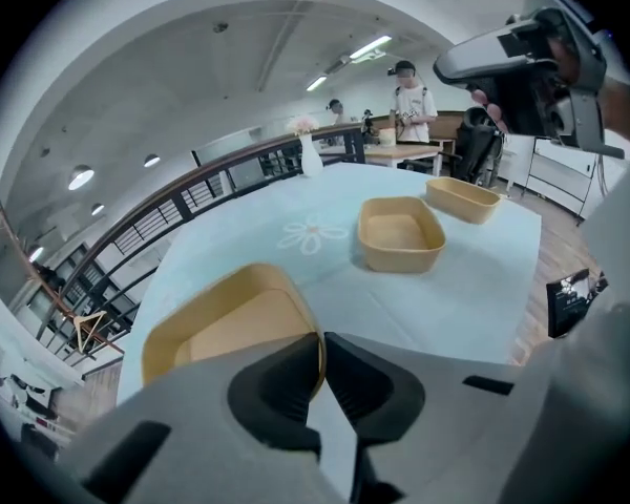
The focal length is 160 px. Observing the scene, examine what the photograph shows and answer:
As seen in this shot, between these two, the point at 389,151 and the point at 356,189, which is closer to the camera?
the point at 356,189

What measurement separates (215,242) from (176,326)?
0.31 m

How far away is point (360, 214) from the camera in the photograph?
0.844 feet

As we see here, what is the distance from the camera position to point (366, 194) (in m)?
0.43

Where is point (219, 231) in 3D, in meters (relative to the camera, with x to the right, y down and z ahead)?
(-0.307, -0.067, 0.470)

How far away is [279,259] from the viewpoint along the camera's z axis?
0.920 feet

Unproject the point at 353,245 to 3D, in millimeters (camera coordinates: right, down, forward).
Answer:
(65, -12, 266)

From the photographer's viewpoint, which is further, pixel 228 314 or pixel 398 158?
pixel 398 158

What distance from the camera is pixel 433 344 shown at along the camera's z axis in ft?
0.39

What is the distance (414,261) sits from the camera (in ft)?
0.58

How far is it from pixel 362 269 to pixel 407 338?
0.11 metres

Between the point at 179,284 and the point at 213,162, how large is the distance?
78.1cm

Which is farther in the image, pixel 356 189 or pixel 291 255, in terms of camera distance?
pixel 356 189

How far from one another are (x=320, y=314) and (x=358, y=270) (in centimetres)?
8.3

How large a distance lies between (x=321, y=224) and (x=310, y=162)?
0.52 meters

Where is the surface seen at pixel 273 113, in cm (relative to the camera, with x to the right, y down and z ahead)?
(-156.6, -516.9, 477.2)

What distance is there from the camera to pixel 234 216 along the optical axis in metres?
0.55

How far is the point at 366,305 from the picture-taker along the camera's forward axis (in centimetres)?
17.5

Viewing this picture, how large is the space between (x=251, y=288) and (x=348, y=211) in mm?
280

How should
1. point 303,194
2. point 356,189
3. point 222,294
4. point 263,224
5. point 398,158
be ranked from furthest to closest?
point 398,158 > point 303,194 > point 356,189 > point 263,224 > point 222,294

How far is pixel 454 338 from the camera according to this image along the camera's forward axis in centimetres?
11.5

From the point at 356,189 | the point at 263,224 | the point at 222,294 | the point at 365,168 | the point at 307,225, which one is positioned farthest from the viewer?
the point at 365,168

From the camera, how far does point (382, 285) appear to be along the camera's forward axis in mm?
191
